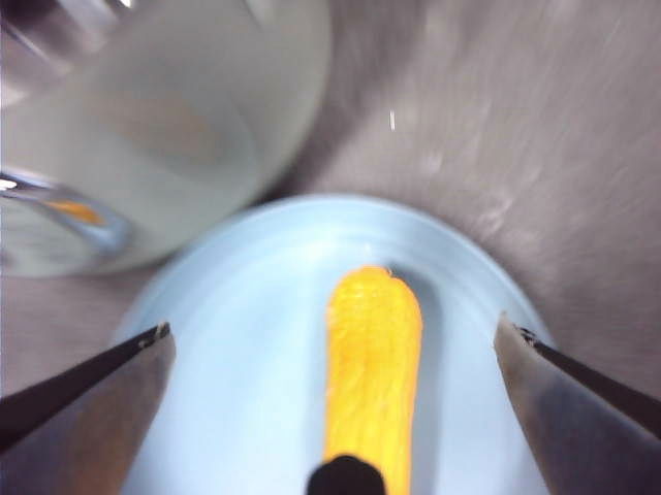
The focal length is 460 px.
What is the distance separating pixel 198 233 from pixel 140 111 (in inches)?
3.04

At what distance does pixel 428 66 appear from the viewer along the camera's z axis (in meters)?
0.279

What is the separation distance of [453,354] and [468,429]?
5.29 inches

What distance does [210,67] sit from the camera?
0.556ft

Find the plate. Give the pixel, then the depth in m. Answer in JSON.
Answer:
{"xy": [238, 341], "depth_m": 0.235}

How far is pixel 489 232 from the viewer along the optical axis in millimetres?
237

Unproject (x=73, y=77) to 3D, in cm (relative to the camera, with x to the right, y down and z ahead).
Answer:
(-8.1, -5.1, 14.2)

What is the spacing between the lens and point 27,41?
0.282 metres

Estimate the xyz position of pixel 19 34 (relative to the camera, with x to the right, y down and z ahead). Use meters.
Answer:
(-0.195, -0.129, 0.282)

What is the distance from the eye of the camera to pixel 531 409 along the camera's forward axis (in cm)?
9.7

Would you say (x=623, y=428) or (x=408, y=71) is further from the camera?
(x=408, y=71)

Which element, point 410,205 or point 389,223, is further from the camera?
point 410,205

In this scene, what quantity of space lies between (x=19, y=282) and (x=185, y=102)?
186 mm

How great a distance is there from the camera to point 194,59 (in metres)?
0.163

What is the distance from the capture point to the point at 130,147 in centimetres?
17.0

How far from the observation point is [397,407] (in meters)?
0.184

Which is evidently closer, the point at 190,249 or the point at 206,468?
the point at 206,468

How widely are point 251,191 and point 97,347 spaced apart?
0.400ft

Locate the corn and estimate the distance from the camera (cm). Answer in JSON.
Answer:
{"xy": [372, 360], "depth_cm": 18.6}
